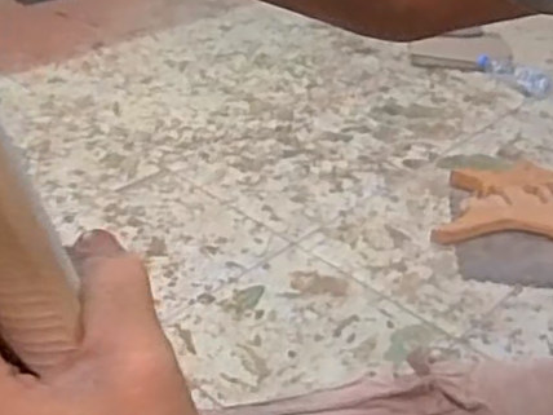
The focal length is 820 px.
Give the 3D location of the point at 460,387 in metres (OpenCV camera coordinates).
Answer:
(0.128, 0.125, 0.560)

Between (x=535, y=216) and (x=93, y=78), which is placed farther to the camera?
(x=93, y=78)

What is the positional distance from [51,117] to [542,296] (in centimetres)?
122.4

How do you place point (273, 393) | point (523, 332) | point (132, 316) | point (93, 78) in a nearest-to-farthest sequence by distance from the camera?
point (132, 316) < point (273, 393) < point (523, 332) < point (93, 78)

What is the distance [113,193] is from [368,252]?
562 millimetres

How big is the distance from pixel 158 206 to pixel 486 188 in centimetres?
70.1

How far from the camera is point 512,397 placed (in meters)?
0.542

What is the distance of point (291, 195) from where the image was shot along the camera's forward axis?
178.1 cm

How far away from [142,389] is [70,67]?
2075 mm

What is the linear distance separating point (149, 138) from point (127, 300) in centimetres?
172.0

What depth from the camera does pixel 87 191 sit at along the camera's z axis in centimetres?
176.7

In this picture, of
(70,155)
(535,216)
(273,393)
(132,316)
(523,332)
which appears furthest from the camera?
(70,155)

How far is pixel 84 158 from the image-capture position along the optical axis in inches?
73.86

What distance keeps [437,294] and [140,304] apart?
1.314 meters

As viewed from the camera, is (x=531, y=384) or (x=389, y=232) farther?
(x=389, y=232)

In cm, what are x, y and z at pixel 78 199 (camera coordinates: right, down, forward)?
(-41.4, -1.6, 174.7)

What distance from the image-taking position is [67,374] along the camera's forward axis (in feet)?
0.903

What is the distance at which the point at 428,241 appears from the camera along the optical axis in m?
1.654

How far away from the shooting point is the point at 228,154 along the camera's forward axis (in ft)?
6.274

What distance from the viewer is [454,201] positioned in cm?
179.5

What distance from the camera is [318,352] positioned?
139.3 centimetres

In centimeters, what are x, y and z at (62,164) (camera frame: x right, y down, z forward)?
(-47.1, -9.4, 184.3)

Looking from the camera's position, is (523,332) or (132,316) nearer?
(132,316)
